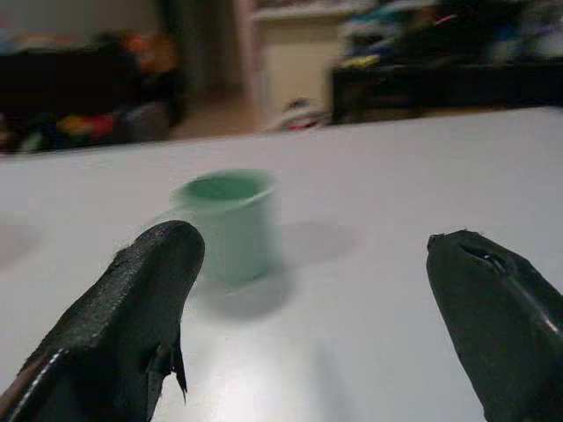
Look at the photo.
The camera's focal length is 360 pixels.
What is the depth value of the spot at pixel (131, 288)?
I'd estimate 6.5 cm.
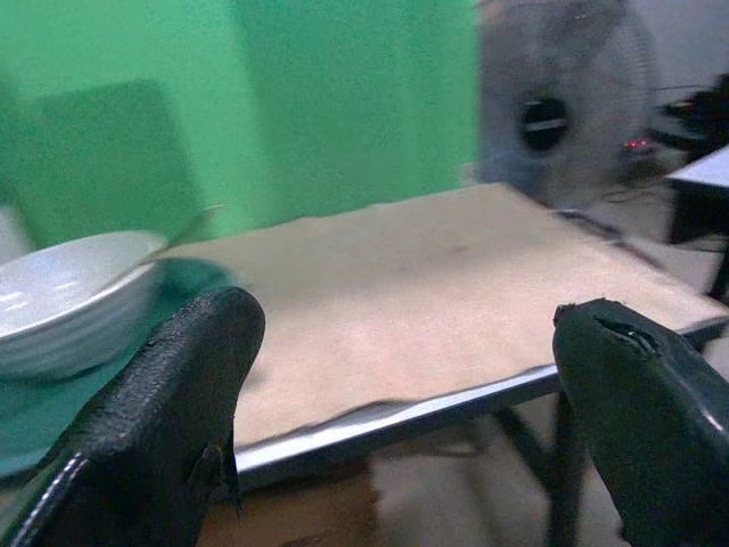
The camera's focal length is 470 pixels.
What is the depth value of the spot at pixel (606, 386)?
I'd estimate 7.9 cm.
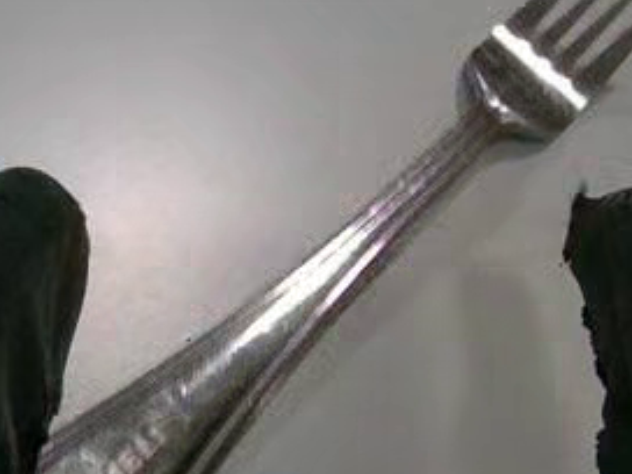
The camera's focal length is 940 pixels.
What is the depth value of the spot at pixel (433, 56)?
I'd estimate 17.5 cm.
